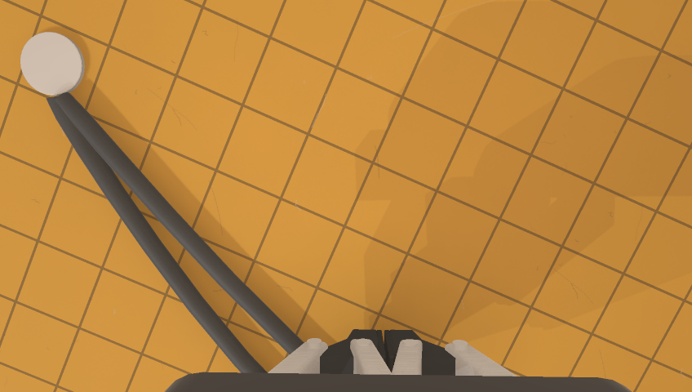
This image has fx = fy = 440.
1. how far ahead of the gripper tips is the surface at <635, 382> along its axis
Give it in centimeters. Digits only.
0.7
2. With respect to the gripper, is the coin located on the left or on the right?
left
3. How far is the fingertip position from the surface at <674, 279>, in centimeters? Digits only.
10.6
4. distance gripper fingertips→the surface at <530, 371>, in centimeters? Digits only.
5.5
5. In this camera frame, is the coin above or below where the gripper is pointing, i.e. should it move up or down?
up
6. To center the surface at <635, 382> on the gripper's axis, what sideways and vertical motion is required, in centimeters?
right by 9.2 / down by 1.3
